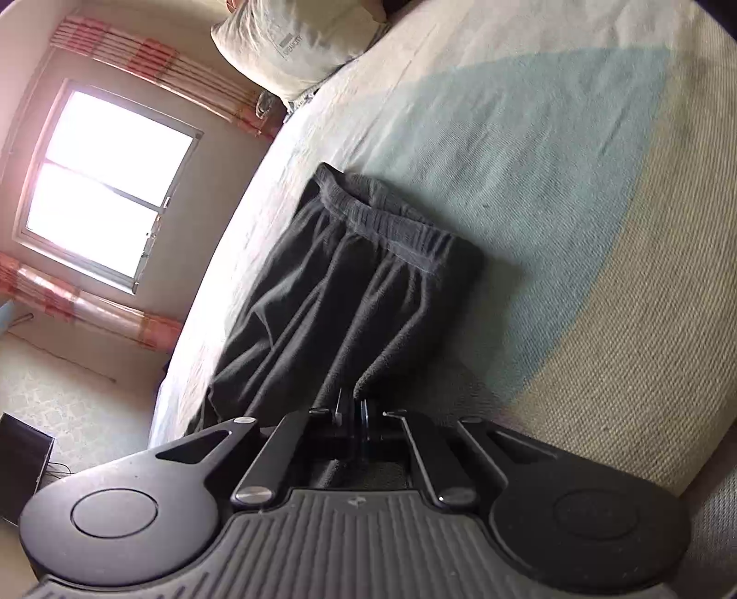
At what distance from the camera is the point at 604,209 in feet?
0.29

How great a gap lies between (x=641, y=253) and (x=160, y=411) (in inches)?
61.86

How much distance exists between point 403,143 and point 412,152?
0.02 metres

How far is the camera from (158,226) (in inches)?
89.04

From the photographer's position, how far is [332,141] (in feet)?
1.36

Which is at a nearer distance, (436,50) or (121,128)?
(436,50)

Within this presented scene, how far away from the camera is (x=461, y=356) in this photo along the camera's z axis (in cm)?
12.6

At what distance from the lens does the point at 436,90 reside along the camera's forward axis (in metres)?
0.22

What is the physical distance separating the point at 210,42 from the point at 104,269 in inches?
78.09

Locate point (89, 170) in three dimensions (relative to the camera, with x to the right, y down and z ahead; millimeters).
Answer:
(-2142, -1169, 1914)

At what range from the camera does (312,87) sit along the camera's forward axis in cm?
84.6

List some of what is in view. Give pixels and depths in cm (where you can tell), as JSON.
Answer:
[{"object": "pillow", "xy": [295, 41], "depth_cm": 56.2}, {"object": "trousers", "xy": [349, 295], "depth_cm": 19.8}, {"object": "dark box", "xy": [23, 460]}, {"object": "window", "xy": [101, 184]}, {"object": "gathered elastic waistband", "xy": [387, 221], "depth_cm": 19.2}]

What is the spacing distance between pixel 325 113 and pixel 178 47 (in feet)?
7.26

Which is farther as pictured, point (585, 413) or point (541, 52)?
point (541, 52)

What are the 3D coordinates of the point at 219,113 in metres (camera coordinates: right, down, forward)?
(-0.951, -1.395, 1.905)

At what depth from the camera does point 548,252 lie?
4.17 inches

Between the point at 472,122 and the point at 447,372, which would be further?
the point at 472,122

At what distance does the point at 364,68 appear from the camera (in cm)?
46.5
